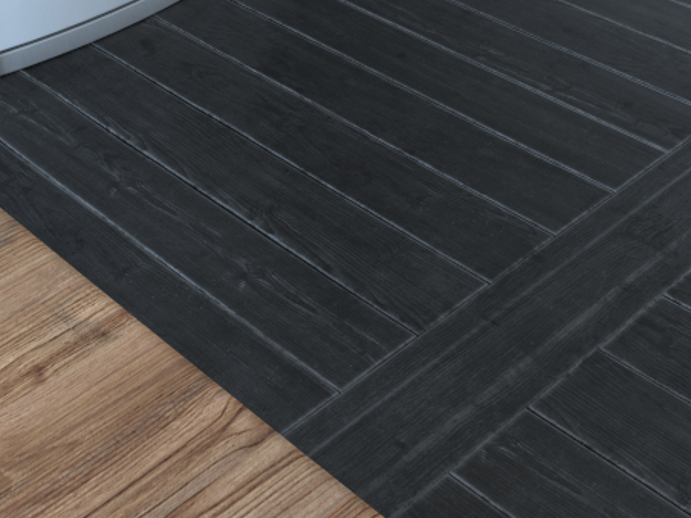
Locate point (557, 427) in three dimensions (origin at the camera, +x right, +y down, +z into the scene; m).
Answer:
(0.30, 0.23, 2.04)

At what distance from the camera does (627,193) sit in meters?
2.46

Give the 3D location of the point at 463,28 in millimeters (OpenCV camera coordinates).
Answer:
(261, -497, 2924)

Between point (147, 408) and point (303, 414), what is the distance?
1.00 meters

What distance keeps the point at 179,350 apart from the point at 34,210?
460 millimetres

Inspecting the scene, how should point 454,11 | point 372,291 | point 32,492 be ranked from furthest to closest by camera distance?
point 454,11 → point 372,291 → point 32,492

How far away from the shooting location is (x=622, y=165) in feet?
8.29

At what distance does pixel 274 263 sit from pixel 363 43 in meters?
0.75

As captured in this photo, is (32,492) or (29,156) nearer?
(32,492)

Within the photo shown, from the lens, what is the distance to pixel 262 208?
242 centimetres

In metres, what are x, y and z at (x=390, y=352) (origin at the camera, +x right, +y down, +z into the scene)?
(0.07, 0.14, 2.15)

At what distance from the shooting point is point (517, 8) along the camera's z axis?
2.99 m

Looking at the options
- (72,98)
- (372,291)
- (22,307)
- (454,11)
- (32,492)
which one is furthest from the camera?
(454,11)

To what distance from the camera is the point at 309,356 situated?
2.14m

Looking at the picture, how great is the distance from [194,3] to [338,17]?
13.2 inches

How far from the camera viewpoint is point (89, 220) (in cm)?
239

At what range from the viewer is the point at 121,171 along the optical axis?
251cm

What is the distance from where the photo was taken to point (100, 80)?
2.76m

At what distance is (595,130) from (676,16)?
0.51 m

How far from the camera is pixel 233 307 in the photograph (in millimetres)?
2221

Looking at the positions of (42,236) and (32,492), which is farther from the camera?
(42,236)

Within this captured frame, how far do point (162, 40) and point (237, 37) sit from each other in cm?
16

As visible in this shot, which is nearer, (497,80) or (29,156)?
(29,156)
